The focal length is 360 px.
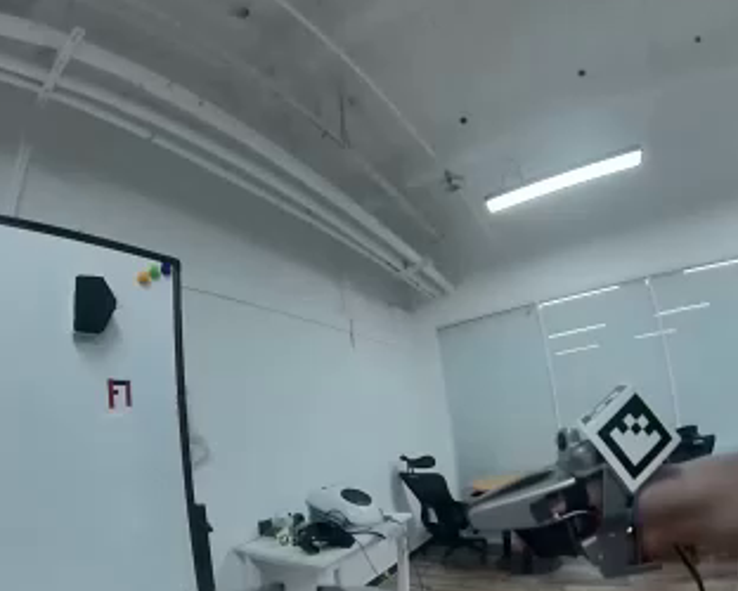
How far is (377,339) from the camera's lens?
352.6 centimetres

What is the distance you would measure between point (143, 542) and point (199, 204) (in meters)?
2.199

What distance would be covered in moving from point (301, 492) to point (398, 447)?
4.583 ft

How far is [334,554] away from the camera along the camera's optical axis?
128.4 cm

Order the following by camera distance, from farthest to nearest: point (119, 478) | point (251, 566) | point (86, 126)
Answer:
point (86, 126) → point (251, 566) → point (119, 478)

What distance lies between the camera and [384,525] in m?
1.628

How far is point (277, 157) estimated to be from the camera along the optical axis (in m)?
1.997

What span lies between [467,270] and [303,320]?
2232 millimetres

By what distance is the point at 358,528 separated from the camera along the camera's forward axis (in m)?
1.525

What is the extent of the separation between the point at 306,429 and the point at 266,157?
1712 mm

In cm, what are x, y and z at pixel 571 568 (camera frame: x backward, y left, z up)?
(-225.2, -179.6, -203.6)

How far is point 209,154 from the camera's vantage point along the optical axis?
71.83 inches

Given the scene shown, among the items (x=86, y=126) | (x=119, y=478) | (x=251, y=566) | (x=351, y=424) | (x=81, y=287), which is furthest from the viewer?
(x=351, y=424)

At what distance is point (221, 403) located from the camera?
179.6 cm

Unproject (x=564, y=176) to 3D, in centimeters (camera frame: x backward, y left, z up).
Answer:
(-286.8, -153.7, 99.5)

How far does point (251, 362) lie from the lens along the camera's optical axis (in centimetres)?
210.9

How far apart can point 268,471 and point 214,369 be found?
0.705 meters

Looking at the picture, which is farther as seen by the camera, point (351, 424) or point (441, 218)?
point (441, 218)

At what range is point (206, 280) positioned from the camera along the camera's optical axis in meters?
2.068

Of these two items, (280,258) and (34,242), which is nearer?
(34,242)

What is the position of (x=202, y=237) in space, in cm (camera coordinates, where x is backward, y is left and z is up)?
(-217.0, 102.7, 41.2)

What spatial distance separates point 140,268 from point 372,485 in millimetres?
2619

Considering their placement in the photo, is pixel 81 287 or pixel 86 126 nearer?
pixel 81 287
